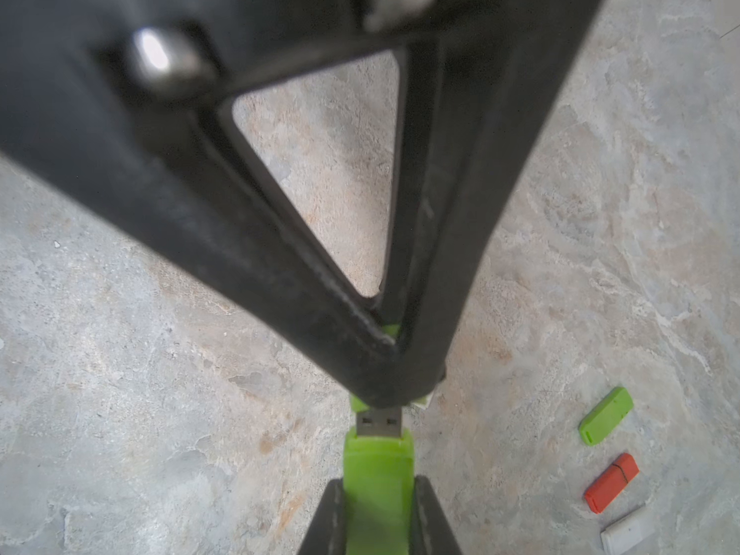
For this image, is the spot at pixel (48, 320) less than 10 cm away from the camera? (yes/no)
No
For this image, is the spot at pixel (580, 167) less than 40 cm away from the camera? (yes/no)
Yes
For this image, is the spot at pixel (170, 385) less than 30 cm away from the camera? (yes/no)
Yes
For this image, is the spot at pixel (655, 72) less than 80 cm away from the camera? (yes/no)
Yes
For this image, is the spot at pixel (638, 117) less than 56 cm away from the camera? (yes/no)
Yes
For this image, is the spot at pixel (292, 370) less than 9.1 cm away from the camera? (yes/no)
No
